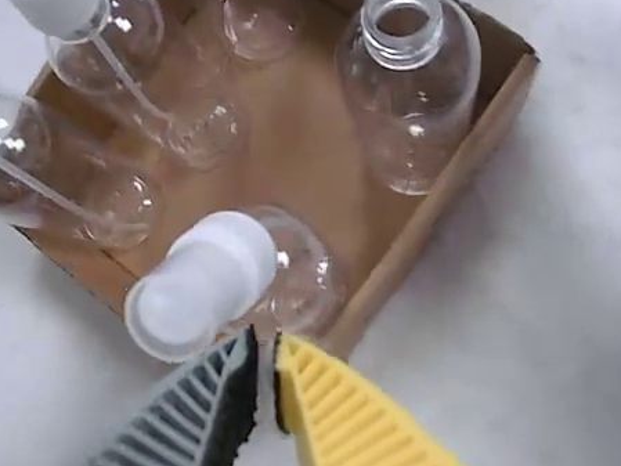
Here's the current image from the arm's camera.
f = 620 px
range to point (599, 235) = 24.0 centimetres
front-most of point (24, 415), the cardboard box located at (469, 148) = the cardboard box located at (469, 148)
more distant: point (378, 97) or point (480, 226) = point (480, 226)
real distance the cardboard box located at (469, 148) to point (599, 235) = 7.6 centimetres
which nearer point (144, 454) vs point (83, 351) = point (144, 454)
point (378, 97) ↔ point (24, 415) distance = 21.2 centimetres
